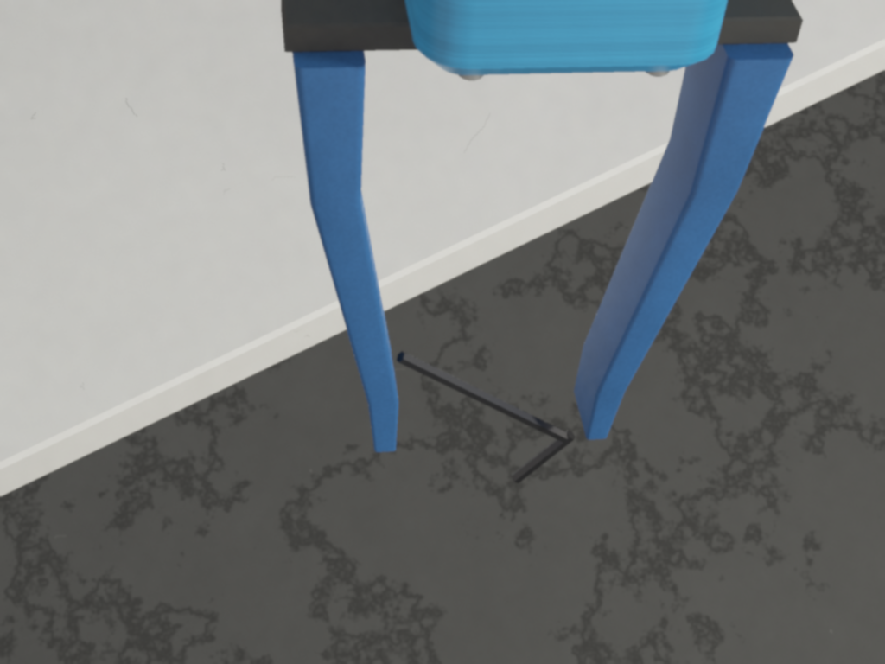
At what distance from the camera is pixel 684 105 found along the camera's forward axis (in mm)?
284

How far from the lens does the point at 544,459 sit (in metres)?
0.354

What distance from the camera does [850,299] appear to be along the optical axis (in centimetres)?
146.0

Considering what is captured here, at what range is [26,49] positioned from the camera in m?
0.560

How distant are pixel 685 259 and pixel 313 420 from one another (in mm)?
1136

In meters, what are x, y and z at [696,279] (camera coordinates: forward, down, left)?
(1.468, -0.057, -0.275)

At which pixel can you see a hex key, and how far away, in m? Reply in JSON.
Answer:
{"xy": [500, 406], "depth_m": 0.336}

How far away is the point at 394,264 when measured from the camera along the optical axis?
20.73 inches

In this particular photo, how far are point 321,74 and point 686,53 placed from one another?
0.066m

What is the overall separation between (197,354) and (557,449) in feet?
0.671

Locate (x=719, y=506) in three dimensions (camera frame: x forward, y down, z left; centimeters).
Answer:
(138.1, 17.8, -28.3)

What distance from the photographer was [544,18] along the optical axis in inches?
8.88

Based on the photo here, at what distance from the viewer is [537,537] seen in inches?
53.91

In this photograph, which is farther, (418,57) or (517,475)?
(418,57)

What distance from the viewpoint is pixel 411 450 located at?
140.0cm

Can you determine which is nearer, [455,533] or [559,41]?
[559,41]

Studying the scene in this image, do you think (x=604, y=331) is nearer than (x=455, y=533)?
Yes

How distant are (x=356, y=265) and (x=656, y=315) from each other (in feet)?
0.235
